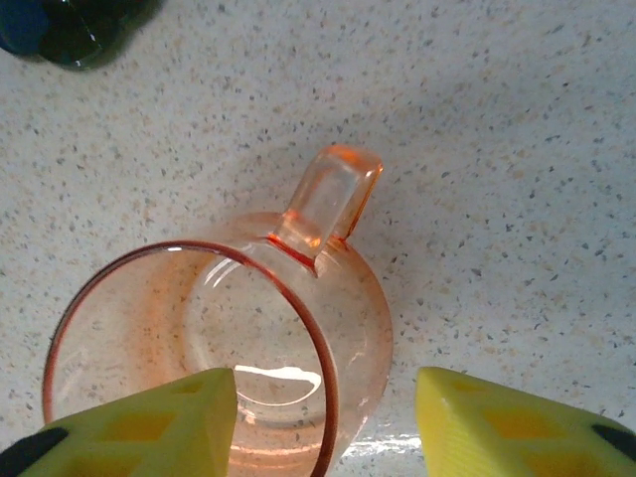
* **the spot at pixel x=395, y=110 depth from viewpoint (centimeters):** 17.2
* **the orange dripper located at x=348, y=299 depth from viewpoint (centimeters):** 16.4
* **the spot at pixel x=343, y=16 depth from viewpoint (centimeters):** 17.6
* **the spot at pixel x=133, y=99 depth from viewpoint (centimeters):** 19.0
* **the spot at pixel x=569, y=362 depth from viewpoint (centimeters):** 15.8
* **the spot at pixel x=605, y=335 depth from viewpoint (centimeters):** 15.7
